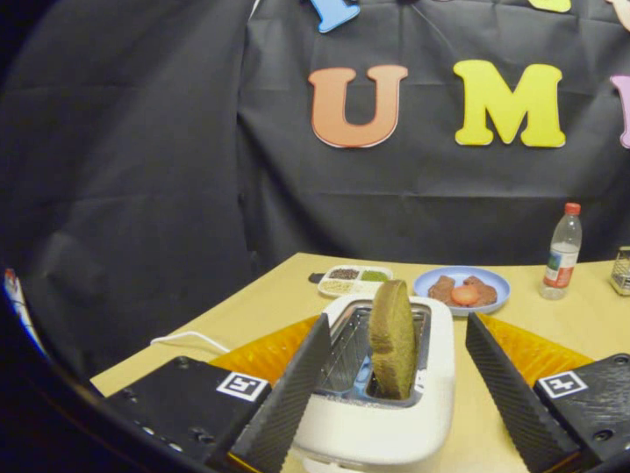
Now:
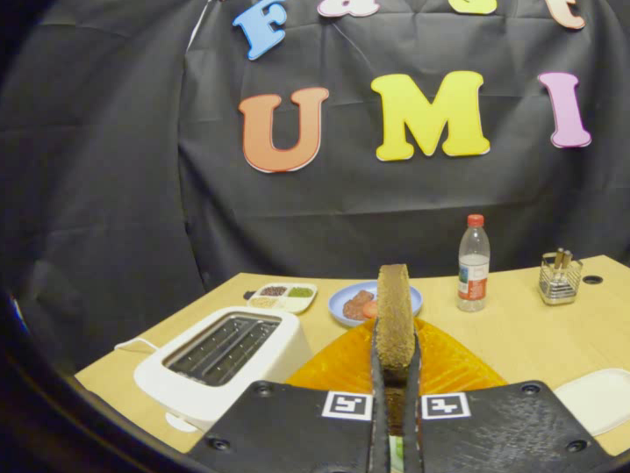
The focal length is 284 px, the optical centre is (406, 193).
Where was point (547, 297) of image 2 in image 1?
[620, 288]
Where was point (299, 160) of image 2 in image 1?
[374, 137]
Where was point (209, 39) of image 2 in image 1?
[273, 10]
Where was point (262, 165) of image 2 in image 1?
[333, 139]
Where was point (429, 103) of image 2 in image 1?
[510, 92]
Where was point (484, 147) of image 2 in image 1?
[560, 141]
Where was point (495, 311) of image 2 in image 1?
[575, 299]
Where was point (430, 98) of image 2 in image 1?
[512, 87]
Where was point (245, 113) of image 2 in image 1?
[315, 85]
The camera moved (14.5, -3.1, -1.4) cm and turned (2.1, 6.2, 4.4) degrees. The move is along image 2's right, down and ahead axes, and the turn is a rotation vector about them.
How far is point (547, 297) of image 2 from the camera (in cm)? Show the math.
In image 1: (620, 288)
Lens distortion: too large to triangulate
Estimated depth ~ 52.4 cm
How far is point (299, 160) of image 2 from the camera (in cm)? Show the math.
In image 1: (374, 137)
Lens distortion: too large to triangulate
Estimated depth ~ 86.9 cm
